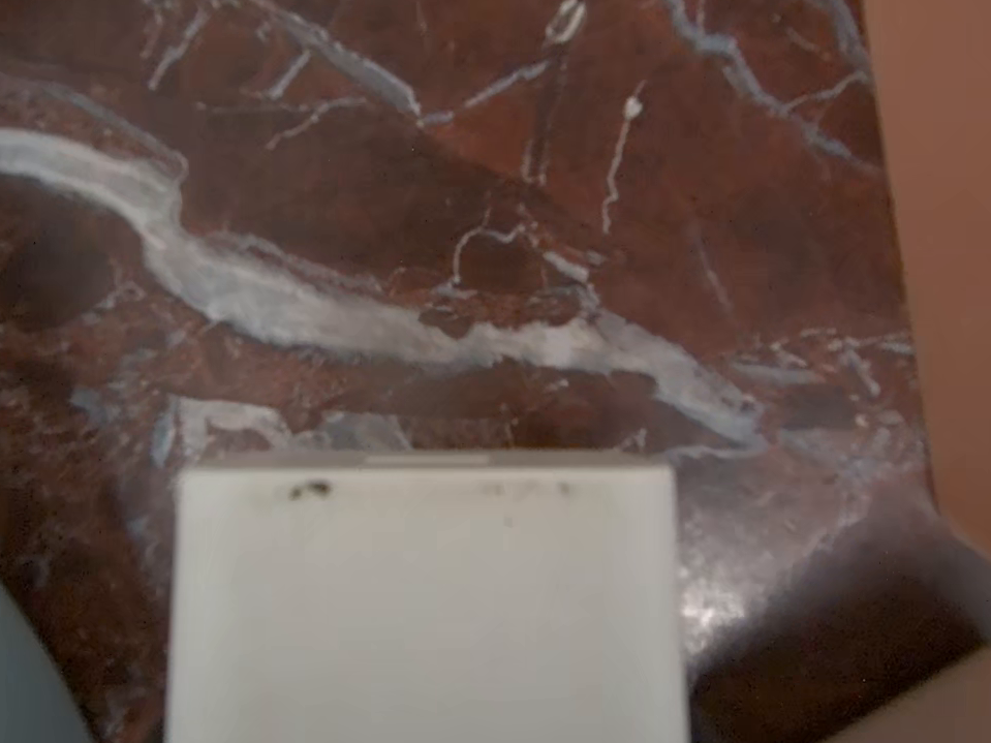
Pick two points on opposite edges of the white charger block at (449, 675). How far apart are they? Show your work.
Real size ≈ 4.3 cm
Edges: (169, 675), (684, 675)
Size in pixels = 684 − 169 = 515 px
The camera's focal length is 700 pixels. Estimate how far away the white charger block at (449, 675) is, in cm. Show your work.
Distance = focal length × real size / size in pixels = 700 × 4.3 / 515 = 5.8 cm
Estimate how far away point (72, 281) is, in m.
0.094
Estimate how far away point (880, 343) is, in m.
0.090
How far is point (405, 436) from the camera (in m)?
0.095
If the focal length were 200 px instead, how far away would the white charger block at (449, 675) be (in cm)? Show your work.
Distance = focal length × real size / size in pixels = 200 × 4.3 / 515 = 1.7 cm
